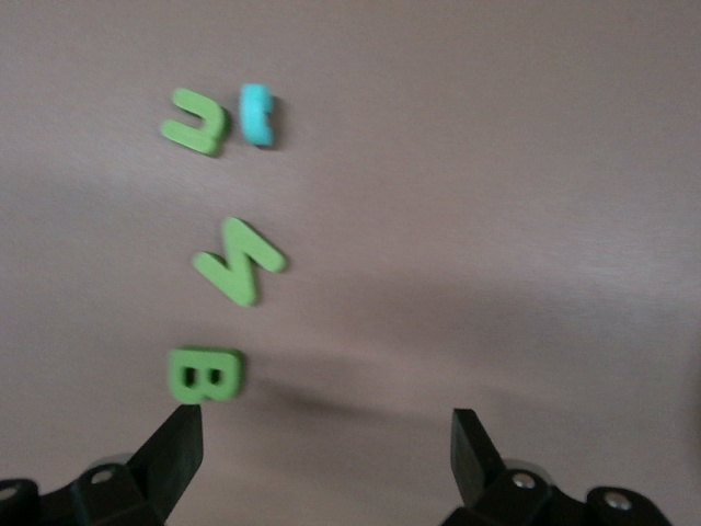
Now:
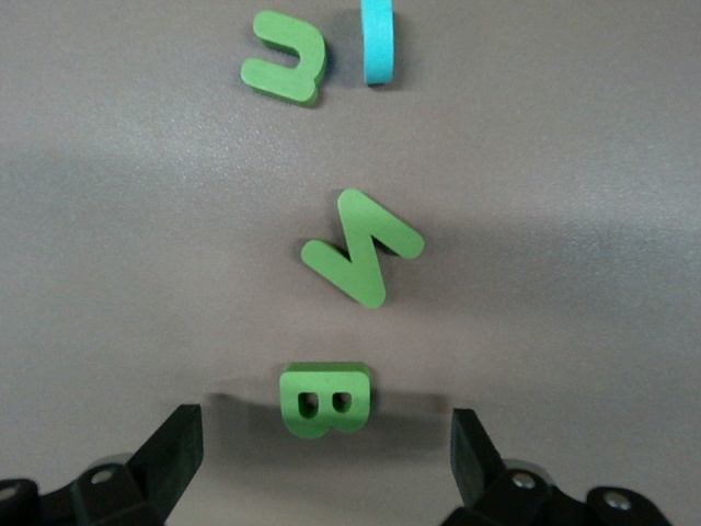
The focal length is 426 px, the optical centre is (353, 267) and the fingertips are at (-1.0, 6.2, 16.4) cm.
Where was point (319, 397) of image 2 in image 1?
[197, 371]
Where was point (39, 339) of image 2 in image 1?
out of view
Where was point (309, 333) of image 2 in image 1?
[195, 320]
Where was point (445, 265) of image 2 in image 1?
[302, 280]
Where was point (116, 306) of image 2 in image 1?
[51, 289]
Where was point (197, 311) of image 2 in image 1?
[112, 297]
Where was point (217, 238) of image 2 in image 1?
[133, 244]
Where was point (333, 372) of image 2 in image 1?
[210, 353]
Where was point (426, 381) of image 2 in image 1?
[286, 367]
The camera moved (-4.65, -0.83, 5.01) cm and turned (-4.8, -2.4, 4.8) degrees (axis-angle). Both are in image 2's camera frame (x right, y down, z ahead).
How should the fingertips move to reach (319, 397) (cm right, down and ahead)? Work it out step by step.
Same point in image 1: (197, 371)
Lens distortion: small
Without the rotation = (197, 371) rotated by (4.8, 2.4, -4.8) degrees = (227, 344)
Shift in x = 227 − 319 = -92 px
Pixels from centre = 227 − 353 = -126 px
Depth = (focal length × move right − pixels from centre × move ahead) ÷ shift = (426 × (-4.65) − (-126) × 5.01) ÷ (-92) = (-1980.9 − (-631.26)) ÷ (-92) = -1349.64 ÷ (-92) = 14.7 cm
Right of the camera = (x − centre x) × depth ÷ focal length = (319 − 353) × 14.7 ÷ 426 = -1.2 cm
Down from the camera = (y − centre y) × depth ÷ focal length = (397 − 267) × 14.7 ÷ 426 = 4.5 cm
From the fingertips = (right, down, depth) − fingertips = (-1.2, 4.5, 14.7) − (-1.0, 6.2, 16.4) = (-0.2, -1.7, -1.7) cm
Between the fingers? no
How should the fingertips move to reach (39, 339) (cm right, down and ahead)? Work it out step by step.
Same point in image 1: out of view, so can't triangulate
Estimated depth ≈ 15.4 cm
Right of the camera = (x − centre x) × depth ÷ focal length = (39 − 353) × 15.4 ÷ 426 = -11.4 cm
Down from the camera = (y − centre y) × depth ÷ focal length = (339 − 267) × 15.4 ÷ 426 = 2.6 cm
From the fingertips = (right, down, depth) − fingertips = (-11.4, 2.6, 15.4) − (-1.0, 6.2, 16.4) = (-10.4, -3.6, -1.0) cm
Between the fingers? no
